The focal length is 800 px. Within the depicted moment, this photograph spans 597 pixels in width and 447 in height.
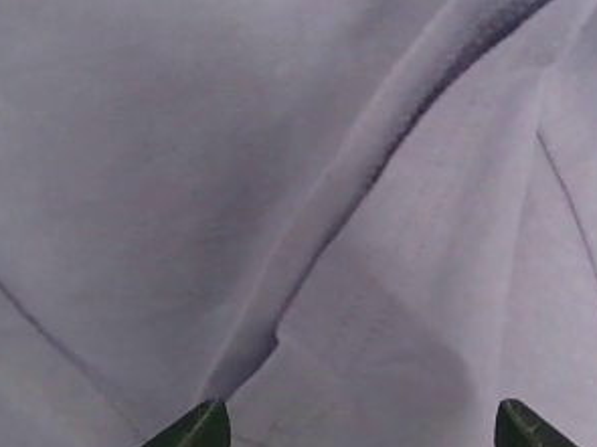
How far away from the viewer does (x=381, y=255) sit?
16.7cm

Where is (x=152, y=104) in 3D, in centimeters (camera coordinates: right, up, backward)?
(-2.8, 2.3, -16.2)

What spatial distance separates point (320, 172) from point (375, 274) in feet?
0.079

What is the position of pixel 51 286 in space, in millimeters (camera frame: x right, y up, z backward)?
(-50, -13, -165)

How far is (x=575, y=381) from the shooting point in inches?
7.14

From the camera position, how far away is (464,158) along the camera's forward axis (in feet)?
0.550

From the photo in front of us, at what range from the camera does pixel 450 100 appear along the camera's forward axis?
157 mm

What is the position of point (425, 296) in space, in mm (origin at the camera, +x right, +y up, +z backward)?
(28, -16, -173)

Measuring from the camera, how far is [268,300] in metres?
0.169

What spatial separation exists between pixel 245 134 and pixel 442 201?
0.043 m

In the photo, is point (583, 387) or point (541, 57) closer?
point (541, 57)

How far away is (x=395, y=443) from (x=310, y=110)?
77 millimetres

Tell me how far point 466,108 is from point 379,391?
0.212 ft

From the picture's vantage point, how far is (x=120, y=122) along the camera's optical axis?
161 millimetres

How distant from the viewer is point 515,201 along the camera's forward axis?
0.571 feet

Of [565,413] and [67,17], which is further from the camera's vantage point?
[565,413]

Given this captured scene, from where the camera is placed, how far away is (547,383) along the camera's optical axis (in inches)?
7.10

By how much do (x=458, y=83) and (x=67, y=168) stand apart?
0.255 ft

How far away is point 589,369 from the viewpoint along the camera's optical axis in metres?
0.181

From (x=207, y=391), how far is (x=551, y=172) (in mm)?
89
